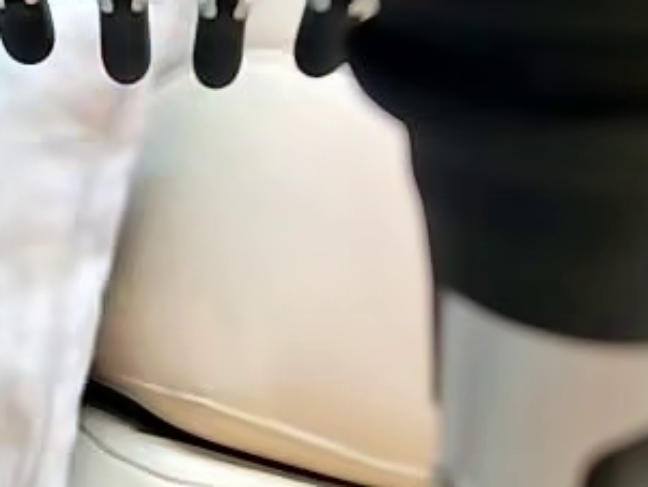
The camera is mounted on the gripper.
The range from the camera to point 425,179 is 6.5 cm.
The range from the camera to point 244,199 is 30.0 cm.
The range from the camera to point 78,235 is 26.1 cm.
